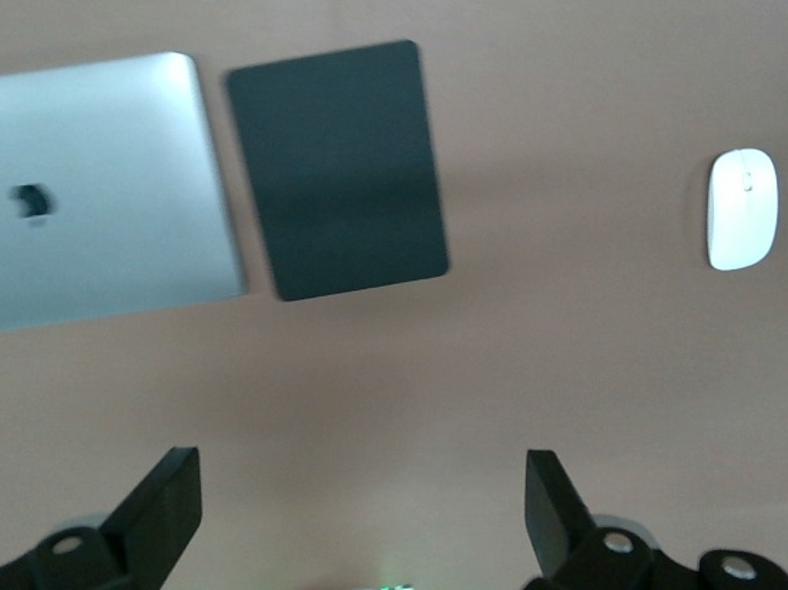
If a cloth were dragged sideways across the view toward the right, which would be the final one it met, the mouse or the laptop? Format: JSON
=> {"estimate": "the mouse"}
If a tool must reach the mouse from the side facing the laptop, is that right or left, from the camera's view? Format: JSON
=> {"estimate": "left"}
